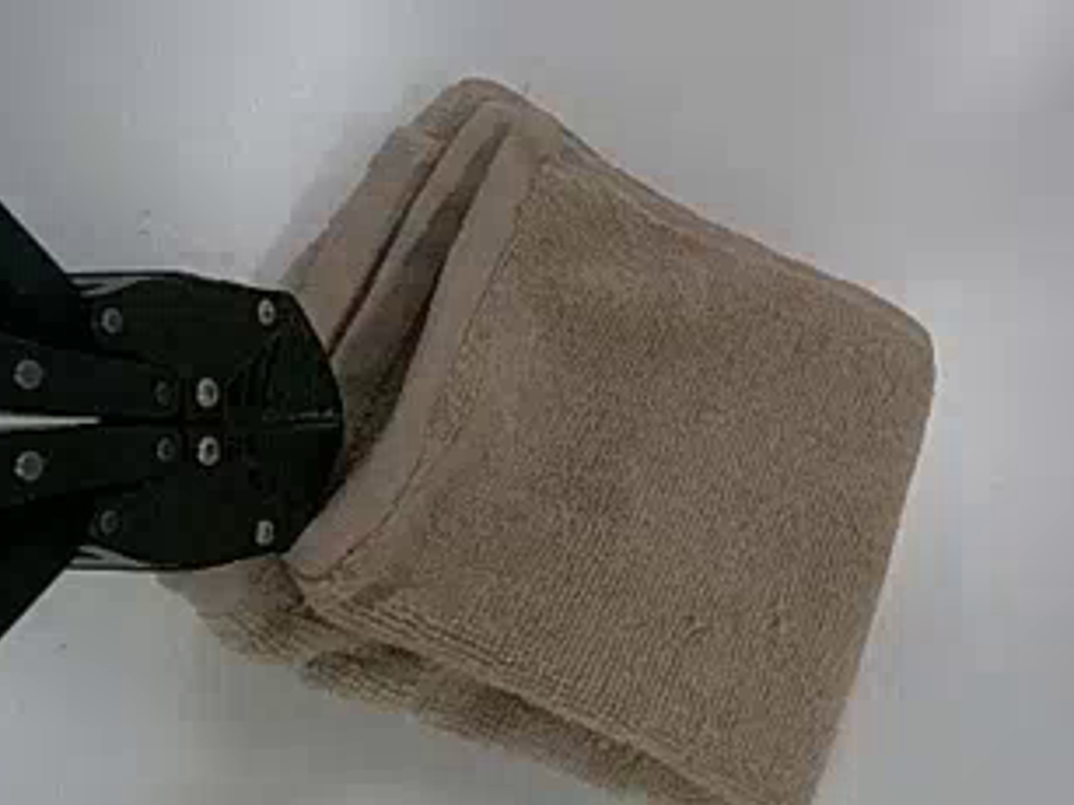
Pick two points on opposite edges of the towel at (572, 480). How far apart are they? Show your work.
Physical span ~ 17.4 cm
Edges: (475, 737), (677, 207)
Apparent span = sqrt((677 - 475)**2 + (737 - 207)**2) = 567 px
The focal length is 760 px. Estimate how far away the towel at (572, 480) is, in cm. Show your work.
Depth = focal length * physical span / apparent span = 760 * 17.4 / 567 = 23.3 cm
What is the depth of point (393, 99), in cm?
27.5
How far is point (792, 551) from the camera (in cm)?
23.7
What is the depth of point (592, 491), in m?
0.225
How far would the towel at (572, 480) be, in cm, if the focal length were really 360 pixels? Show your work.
Depth = focal length * physical span / apparent span = 360 * 17.4 / 567 = 11.0 cm
